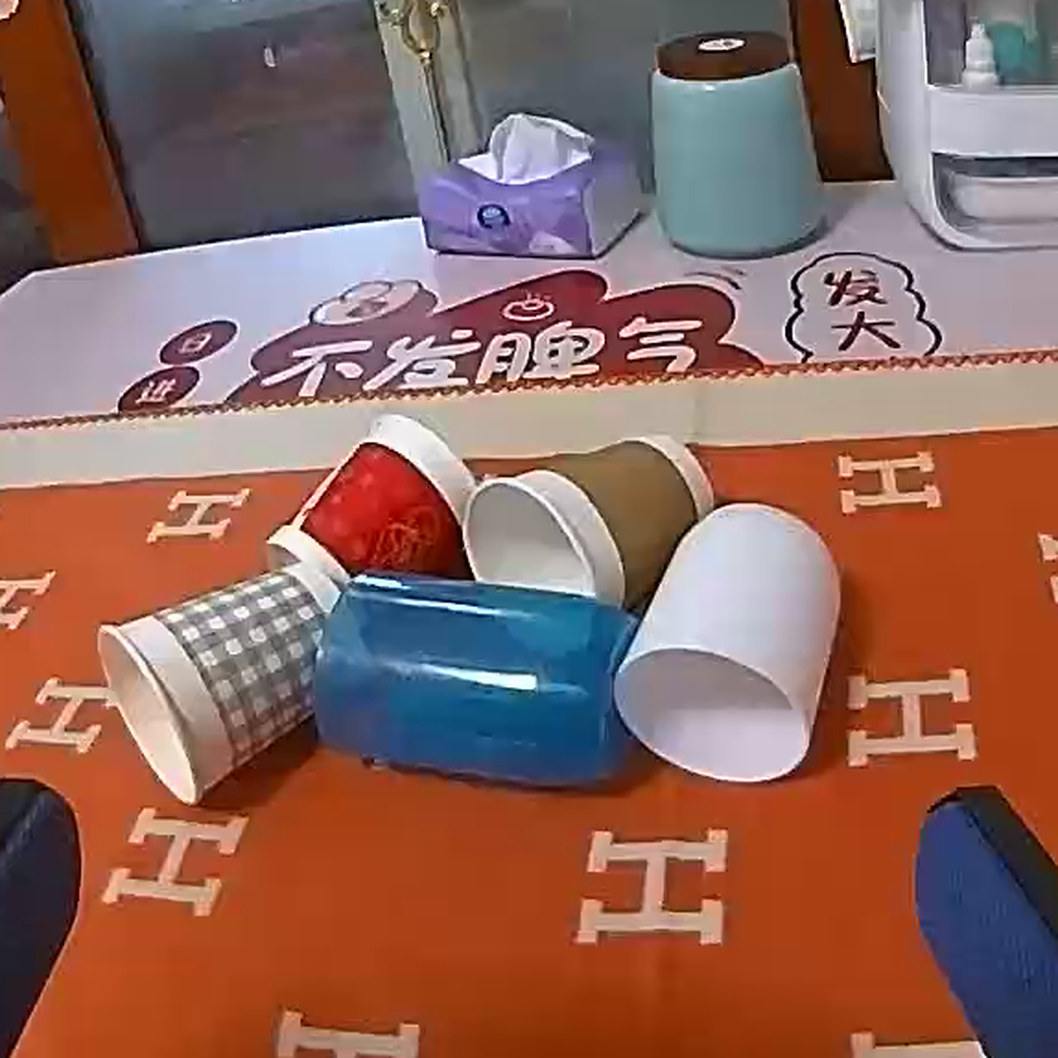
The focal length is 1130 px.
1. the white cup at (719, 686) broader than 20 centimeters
Nope.
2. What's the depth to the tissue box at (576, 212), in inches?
Approximately 38.1 inches.
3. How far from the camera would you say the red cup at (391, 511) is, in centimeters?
Approximately 58.3 centimeters.
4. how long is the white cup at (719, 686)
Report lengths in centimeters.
Approximately 12.5 centimeters.
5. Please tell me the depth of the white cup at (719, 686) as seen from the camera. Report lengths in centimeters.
Approximately 45.2 centimeters.
